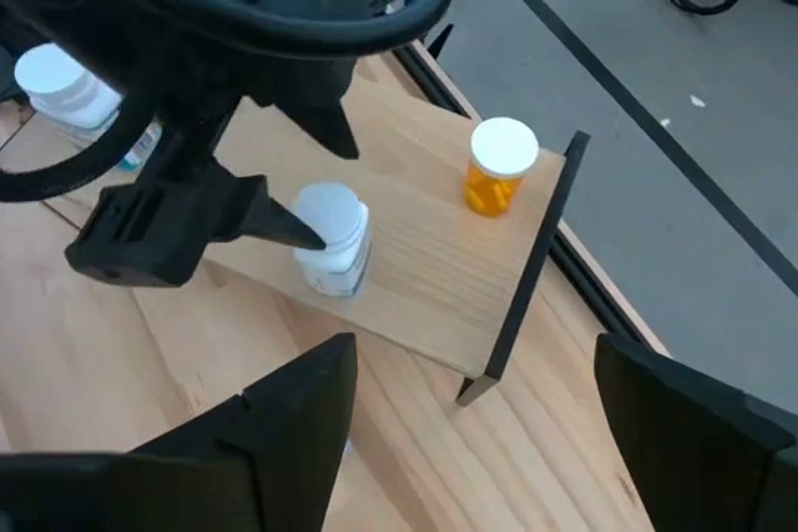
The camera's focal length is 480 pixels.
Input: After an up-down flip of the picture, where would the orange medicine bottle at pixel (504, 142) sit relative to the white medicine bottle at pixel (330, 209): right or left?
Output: right
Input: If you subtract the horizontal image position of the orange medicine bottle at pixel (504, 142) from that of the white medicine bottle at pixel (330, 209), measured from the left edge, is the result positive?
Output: no
